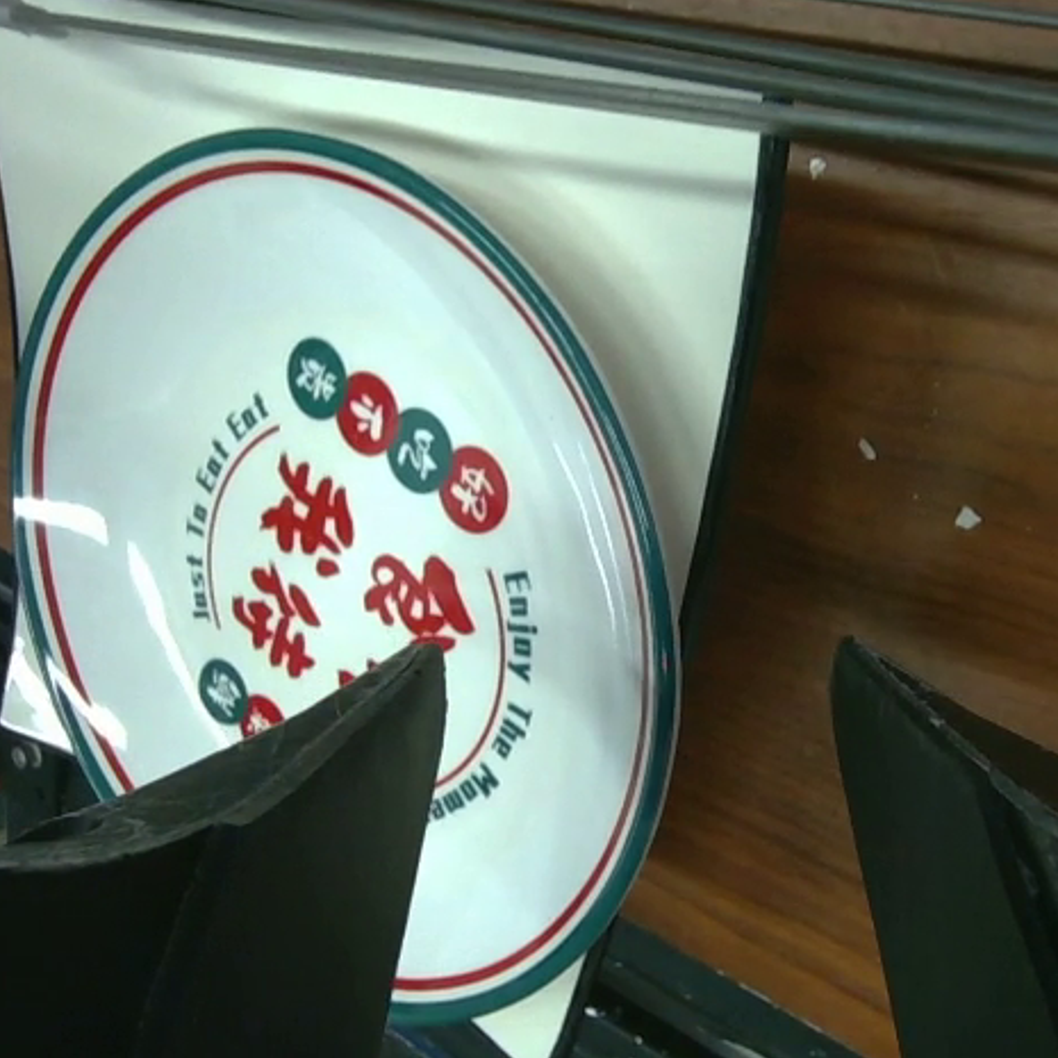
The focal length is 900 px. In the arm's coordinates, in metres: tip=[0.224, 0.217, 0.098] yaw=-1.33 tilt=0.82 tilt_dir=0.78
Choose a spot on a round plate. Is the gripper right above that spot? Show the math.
Round plate: pixel (319, 437)
Spot straight below the gripper: (663, 641)
Offset right in the picture ≈ -0.095 m
Offset up in the picture ≈ 0.032 m
Picture right, in the arm's axes = (cos(yaw), sin(yaw)) = (cos(-1.33), sin(-1.33)) = (0.238, -0.971)
Picture up, in the arm's axes = (-sin(yaw), cos(yaw)) = (0.971, 0.238)
Move = offset right × picture right + offset up × picture up = -0.095 × (0.238, -0.971) + 0.032 × (0.971, 0.238) = (0.008, 0.100) m
Target = tip + move = (0.224, 0.217) + (0.008, 0.100) = (0.232, 0.317) m
Distance to move = √(0.008² + 0.100²) = 0.100 m
Lined up (within 0.02 m)? 0.100 ≥ 0.02, so no
